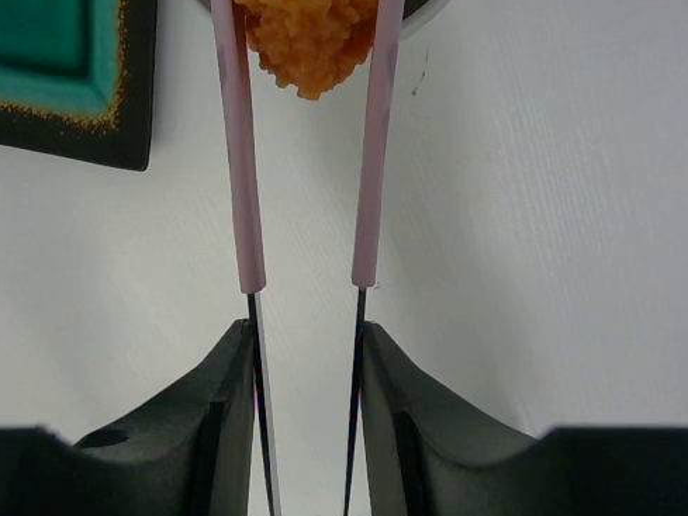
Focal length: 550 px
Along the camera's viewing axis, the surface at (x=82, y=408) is 41.8cm out.
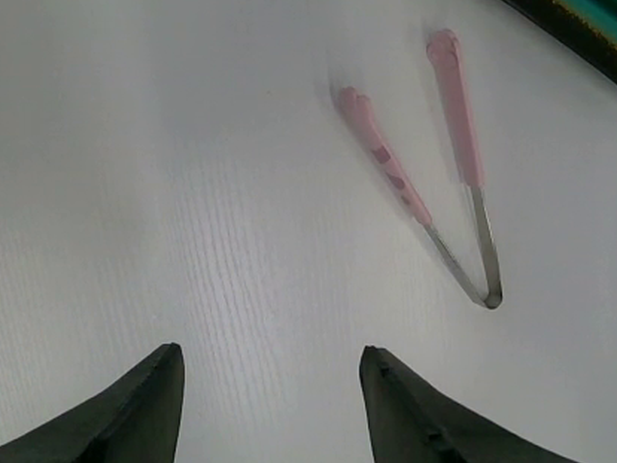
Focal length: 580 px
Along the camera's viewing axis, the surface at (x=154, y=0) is 31.5cm out.
